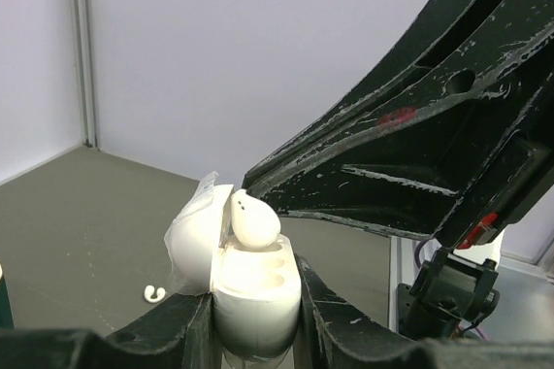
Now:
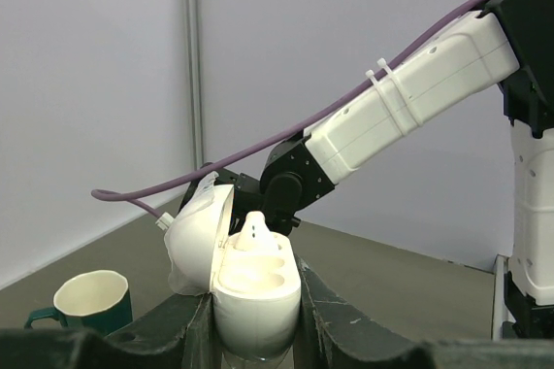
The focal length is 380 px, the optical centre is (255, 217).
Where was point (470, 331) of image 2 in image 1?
[370, 293]
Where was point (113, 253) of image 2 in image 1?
out of view
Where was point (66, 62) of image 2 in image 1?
out of view
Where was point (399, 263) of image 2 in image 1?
[305, 228]
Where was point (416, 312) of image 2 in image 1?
[323, 277]
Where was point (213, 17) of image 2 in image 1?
out of view
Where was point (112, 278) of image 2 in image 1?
out of view
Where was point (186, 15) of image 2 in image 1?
out of view
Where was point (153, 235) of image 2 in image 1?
[34, 202]
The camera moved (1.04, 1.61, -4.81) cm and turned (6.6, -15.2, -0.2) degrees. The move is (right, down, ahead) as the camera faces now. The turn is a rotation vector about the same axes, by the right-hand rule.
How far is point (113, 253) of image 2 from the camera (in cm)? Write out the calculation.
Same point in image 1: out of view, so can't triangulate
Estimated depth ≈ 72.4 cm
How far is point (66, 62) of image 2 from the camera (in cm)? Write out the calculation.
Same point in image 1: out of view, so can't triangulate
Estimated depth ≈ 65.4 cm
